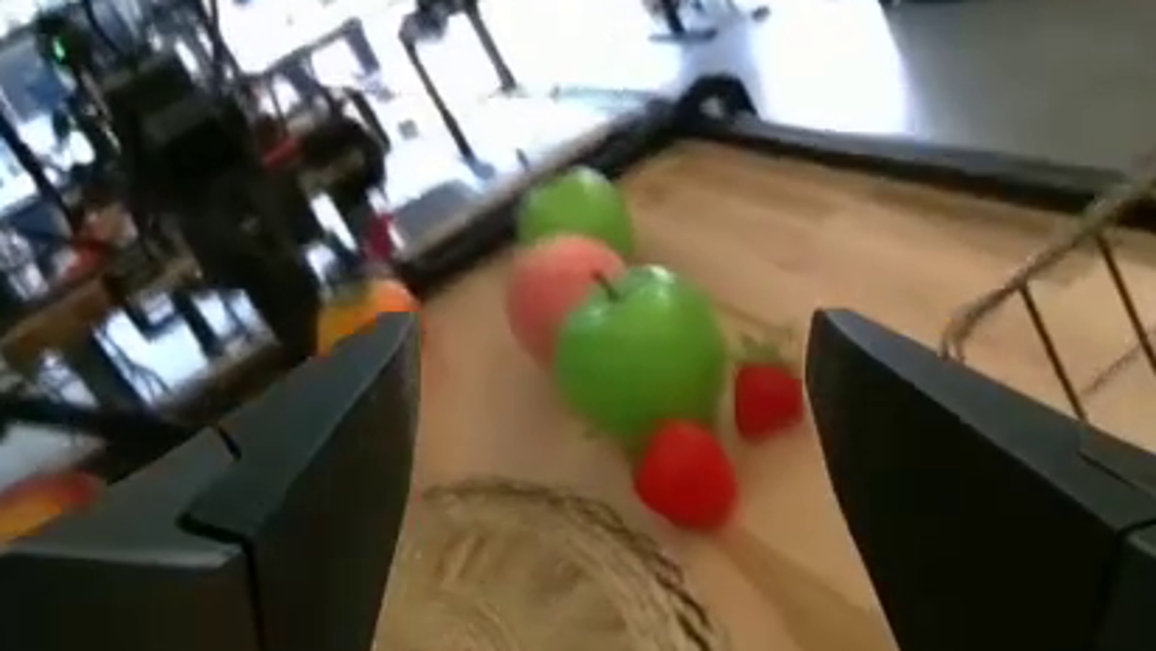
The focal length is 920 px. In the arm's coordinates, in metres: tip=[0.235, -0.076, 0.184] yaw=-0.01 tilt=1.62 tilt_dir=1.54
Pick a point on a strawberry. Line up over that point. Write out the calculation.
Strawberry: pixel (764, 388)
Where the gripper would land: below the picture
Gap right in the picture ≈ 0.009 m
Gap up in the picture ≈ 0.271 m
Picture right, in the arm's axes = (cos(yaw), sin(yaw)) = (cos(-0.01), sin(-0.01)) = (1.000, -0.010)
Picture up, in the arm's axes = (-sin(yaw), cos(yaw)) = (0.010, 1.000)
Move = gap right × picture right + gap up × picture up = 0.009 × (1.000, -0.010) + 0.271 × (0.010, 1.000) = (0.012, 0.271) m
Target = tip + move = (0.235, -0.076) + (0.012, 0.271) = (0.247, 0.195) m
Length of the move = √(0.012² + 0.271²) = 0.271 m
Lined up already (within 0.02 m)? 0.271 ≥ 0.02, so no
